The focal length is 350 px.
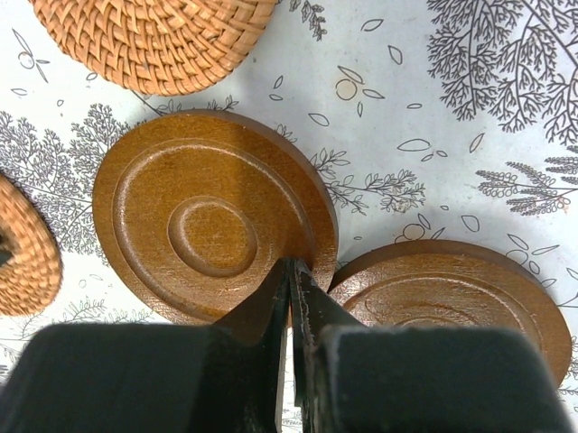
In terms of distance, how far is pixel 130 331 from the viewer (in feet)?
0.11

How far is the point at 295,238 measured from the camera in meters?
0.14

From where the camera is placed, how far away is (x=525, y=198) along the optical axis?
129mm

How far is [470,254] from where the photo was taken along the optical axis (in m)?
0.14

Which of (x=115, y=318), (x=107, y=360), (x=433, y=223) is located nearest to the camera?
(x=107, y=360)

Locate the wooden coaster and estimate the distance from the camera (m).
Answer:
(212, 230), 0.155 m

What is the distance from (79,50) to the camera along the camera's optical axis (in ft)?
0.43

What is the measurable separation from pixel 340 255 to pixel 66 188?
0.442 feet

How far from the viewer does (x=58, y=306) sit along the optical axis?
8.30 inches

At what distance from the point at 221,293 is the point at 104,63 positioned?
107 mm

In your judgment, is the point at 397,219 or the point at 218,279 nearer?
the point at 397,219

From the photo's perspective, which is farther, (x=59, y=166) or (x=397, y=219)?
(x=59, y=166)

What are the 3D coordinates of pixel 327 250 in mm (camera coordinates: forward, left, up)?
(144, -14, -12)

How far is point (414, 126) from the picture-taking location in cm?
12.6

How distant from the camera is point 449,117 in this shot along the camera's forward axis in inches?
4.81

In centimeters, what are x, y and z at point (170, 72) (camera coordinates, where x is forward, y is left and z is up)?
(12.8, 4.5, 5.4)

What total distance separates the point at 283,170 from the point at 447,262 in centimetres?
7.2

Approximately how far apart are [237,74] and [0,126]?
4.69 inches
